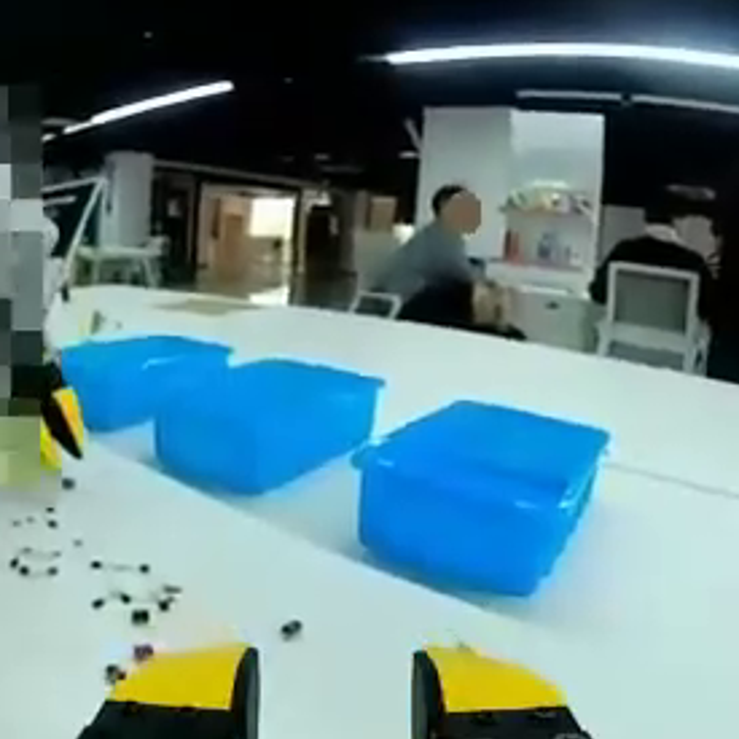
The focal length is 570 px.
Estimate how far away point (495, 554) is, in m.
0.269
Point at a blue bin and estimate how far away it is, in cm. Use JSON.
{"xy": [245, 431], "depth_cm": 36.2}
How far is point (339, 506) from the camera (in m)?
0.366
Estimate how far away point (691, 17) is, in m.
2.277
